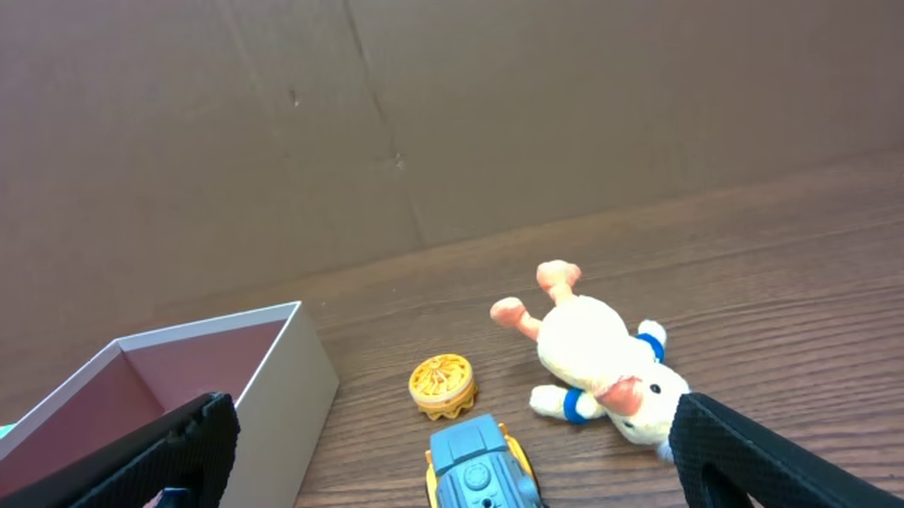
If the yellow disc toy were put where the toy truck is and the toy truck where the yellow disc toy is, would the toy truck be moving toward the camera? no
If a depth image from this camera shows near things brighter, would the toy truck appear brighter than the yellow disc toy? yes
